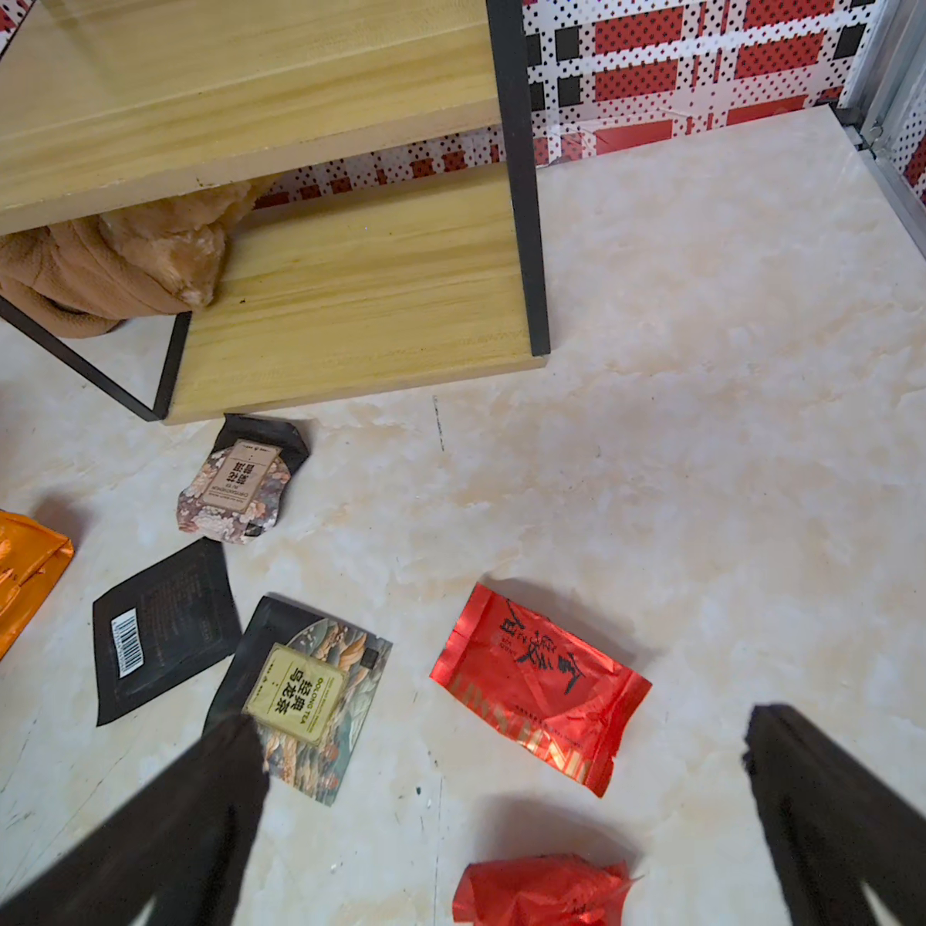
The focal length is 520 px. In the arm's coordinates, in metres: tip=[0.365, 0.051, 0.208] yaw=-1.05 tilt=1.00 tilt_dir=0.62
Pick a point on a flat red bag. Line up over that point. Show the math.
Flat red bag: pixel (537, 688)
Where the gripper would land: (558, 771)
Gap right in the picture ≈ -0.009 m
Gap up in the picture ≈ 0.035 m
Picture right, in the arm's axes = (cos(yaw), sin(yaw)) = (cos(-1.05), sin(-1.05)) = (0.498, -0.867)
Picture up, in the arm's axes = (-sin(yaw), cos(yaw)) = (0.867, 0.498)
Move = gap right × picture right + gap up × picture up = -0.009 × (0.498, -0.867) + 0.035 × (0.867, 0.498) = (0.026, 0.025) m
Target = tip + move = (0.365, 0.051) + (0.026, 0.025) = (0.391, 0.076) m
Distance to move = √(0.026² + 0.025²) = 0.036 m
Lined up before moving (within 0.02 m)? 0.036 ≥ 0.02, so no
